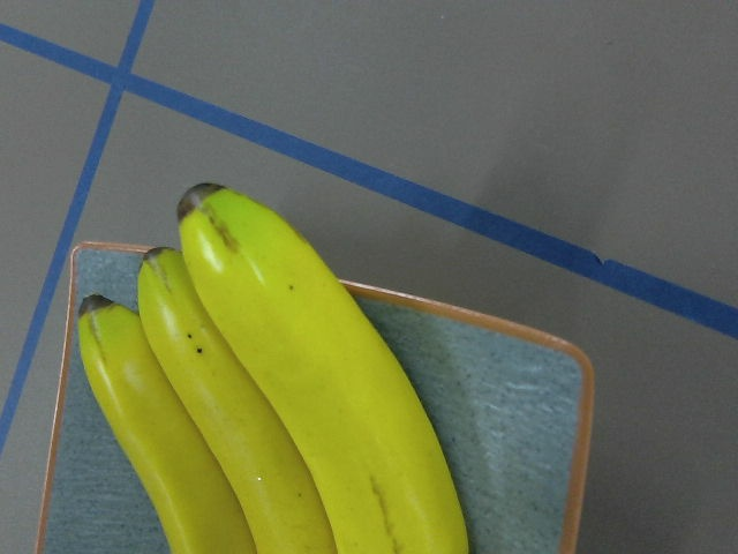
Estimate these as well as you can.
Give me the depth of the surface at x=58, y=352.
A) 468 mm
B) 319 mm
C) 688 mm
B
Between the surface at x=607, y=59 and the surface at x=58, y=352, how far is it?
A) 327 mm
B) 1015 mm
C) 576 mm
A
Which is nearer to the camera, would you say: the surface at x=210, y=366 or the surface at x=607, y=59?
A) the surface at x=210, y=366
B) the surface at x=607, y=59
A
